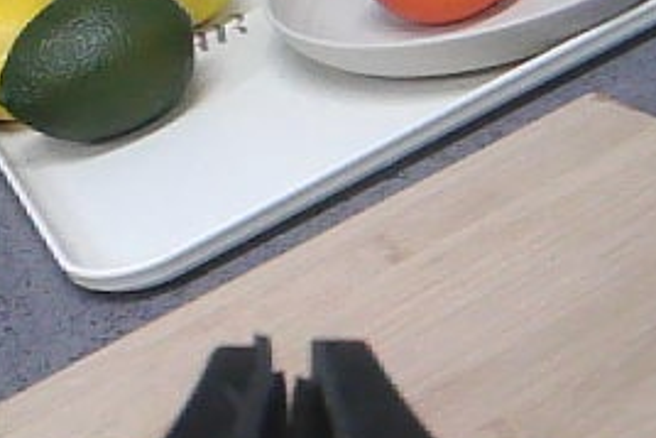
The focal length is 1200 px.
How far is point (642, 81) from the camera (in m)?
0.44
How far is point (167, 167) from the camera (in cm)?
48.4
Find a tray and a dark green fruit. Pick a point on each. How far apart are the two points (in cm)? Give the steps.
Tray: pixel (272, 133), depth ≈ 48.1 cm
Dark green fruit: pixel (99, 67), depth ≈ 48.7 cm
Gap in the image plane ≈ 7.6 cm
Depth gap = 48.7 − 48.1 = 0.6 cm
Distance = √(gap in the image plane² + depth gap²) = √(7.6² + 0.6²) = 7.6 cm
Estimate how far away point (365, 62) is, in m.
0.48
